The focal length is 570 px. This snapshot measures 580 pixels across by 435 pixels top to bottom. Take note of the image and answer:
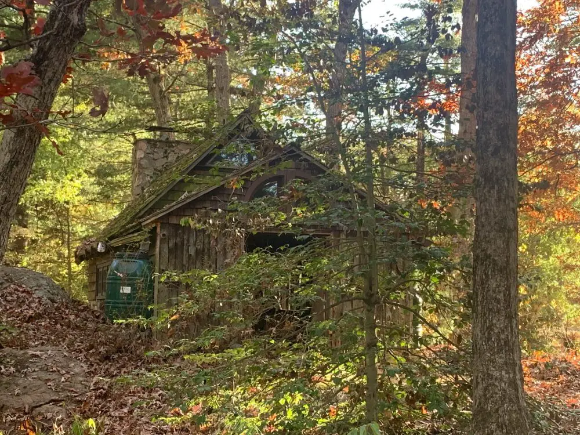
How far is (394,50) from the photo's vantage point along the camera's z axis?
6199mm

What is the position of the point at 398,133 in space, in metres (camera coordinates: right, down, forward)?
(1.10, -0.85, 5.77)

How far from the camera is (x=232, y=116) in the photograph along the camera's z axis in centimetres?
623

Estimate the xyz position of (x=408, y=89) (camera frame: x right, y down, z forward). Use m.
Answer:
(1.19, -1.29, 5.74)

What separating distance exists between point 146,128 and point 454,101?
6422 millimetres

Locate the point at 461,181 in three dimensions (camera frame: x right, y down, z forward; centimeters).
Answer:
(178, -37, 591)

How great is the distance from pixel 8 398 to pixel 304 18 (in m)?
6.36

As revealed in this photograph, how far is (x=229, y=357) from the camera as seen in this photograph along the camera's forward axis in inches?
258

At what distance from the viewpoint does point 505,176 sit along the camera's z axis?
17.5 ft

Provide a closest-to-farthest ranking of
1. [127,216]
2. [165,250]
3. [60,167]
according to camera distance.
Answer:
[165,250] < [127,216] < [60,167]

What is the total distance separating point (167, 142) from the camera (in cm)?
1822

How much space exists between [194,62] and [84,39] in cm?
1024

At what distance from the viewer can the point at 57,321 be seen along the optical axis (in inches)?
542

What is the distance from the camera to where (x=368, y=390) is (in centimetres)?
550

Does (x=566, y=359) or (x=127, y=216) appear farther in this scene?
(x=127, y=216)

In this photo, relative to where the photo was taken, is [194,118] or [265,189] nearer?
[194,118]

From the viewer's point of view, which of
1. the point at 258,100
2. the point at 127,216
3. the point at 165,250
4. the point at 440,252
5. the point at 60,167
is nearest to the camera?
the point at 440,252

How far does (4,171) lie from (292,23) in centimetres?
343

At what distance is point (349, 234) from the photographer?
12.9 m

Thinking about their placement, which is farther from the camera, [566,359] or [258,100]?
[566,359]

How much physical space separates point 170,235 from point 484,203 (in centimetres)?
931

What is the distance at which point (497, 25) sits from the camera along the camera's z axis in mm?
5445

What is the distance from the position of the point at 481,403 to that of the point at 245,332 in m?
2.79
